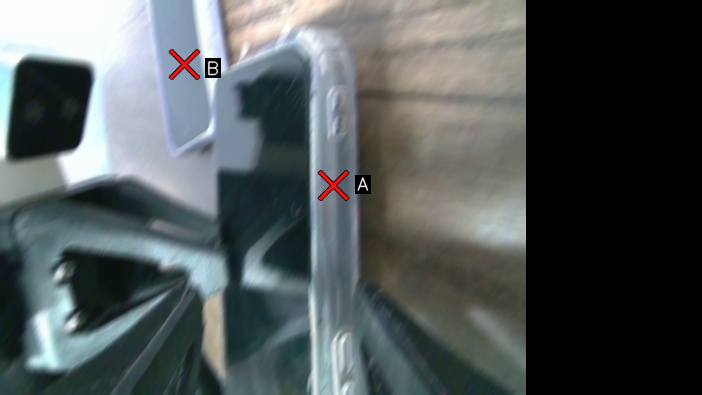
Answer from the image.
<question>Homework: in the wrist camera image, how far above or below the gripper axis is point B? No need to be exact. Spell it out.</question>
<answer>Up by four centimetres</answer>
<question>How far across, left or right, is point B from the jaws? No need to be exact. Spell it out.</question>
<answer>Left by five centimetres</answer>
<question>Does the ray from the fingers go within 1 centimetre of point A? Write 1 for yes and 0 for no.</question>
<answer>0</answer>
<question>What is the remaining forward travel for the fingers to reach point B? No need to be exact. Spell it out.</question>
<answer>Twelve centimetres</answer>
